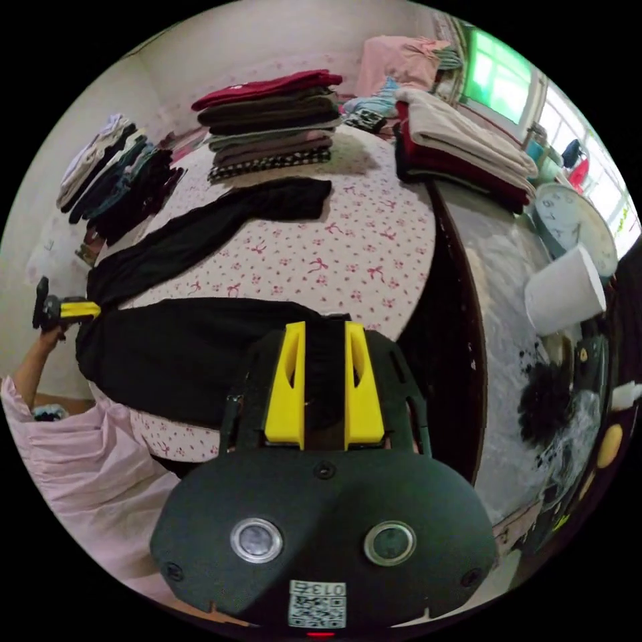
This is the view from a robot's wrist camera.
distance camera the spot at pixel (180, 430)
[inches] It's 10.3 inches away.
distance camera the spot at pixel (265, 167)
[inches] It's 17.3 inches away.
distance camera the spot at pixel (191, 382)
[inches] It's 11.1 inches away.
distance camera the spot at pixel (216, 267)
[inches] It's 13.7 inches away.
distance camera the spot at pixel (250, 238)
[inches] It's 14.2 inches away.
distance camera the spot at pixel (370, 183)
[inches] It's 15.2 inches away.
